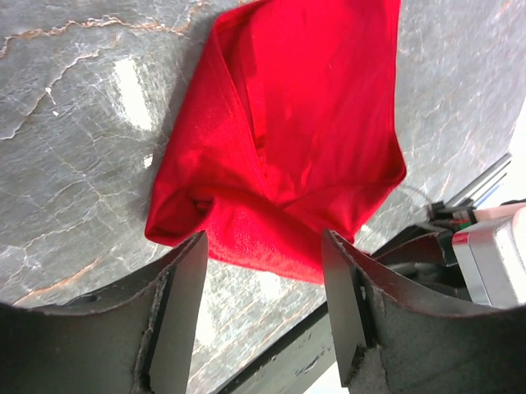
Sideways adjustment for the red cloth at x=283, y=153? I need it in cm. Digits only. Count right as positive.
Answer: 1.4
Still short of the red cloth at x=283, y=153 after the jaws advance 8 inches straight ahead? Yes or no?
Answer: No.
